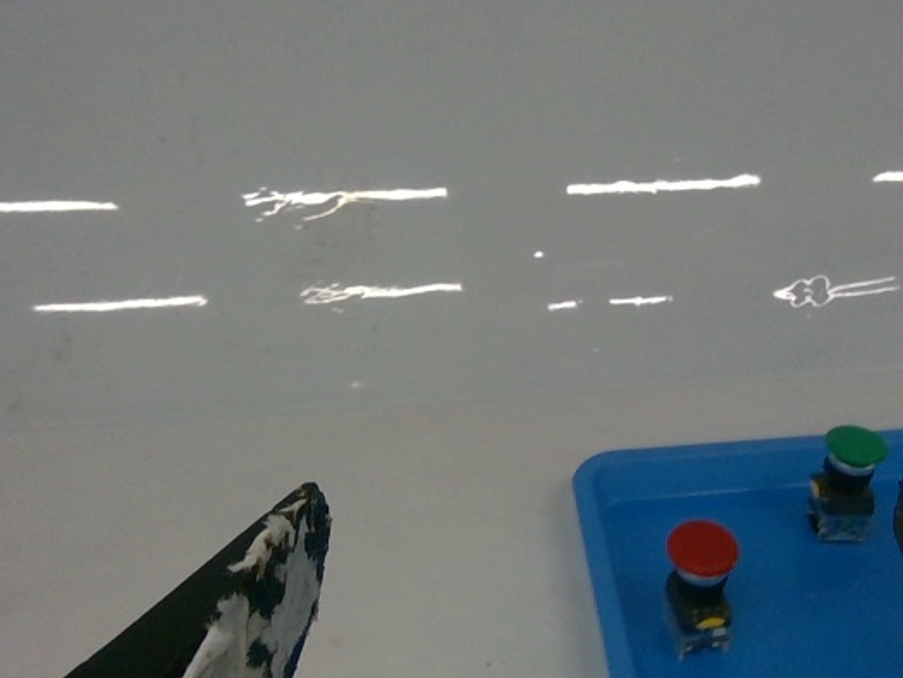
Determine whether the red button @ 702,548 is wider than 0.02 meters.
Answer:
yes
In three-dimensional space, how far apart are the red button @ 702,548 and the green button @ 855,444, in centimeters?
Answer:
A straight line from the red button @ 702,548 to the green button @ 855,444 would be 14.5 centimeters long.
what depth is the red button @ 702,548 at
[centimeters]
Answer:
In this image, the depth of the red button @ 702,548 is roughly 37.0 centimeters.
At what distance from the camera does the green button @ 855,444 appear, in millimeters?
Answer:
The green button @ 855,444 has a depth from the camera of 446 millimeters.
